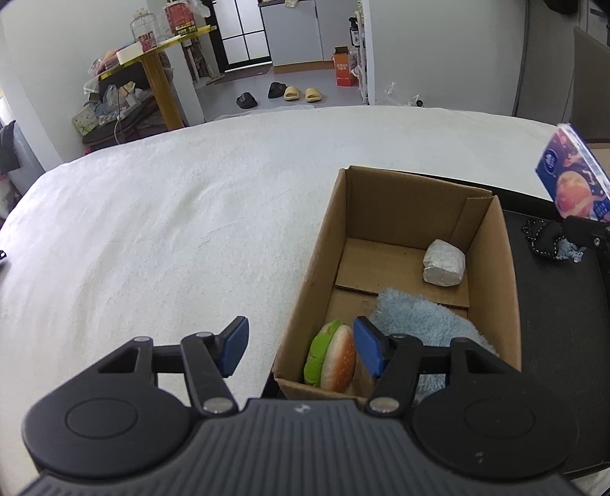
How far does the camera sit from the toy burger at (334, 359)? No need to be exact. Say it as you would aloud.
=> Nineteen centimetres.
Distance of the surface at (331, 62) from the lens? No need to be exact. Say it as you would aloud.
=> Two hundred six centimetres.
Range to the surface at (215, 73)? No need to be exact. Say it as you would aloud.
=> Two hundred forty-nine centimetres.
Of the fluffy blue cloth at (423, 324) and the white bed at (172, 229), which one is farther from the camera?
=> The white bed.
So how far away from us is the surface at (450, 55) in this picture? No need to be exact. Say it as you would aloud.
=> One hundred three centimetres.
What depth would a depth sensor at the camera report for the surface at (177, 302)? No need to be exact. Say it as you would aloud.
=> Thirty-one centimetres.
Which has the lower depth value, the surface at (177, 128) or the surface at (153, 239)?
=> The surface at (153, 239).
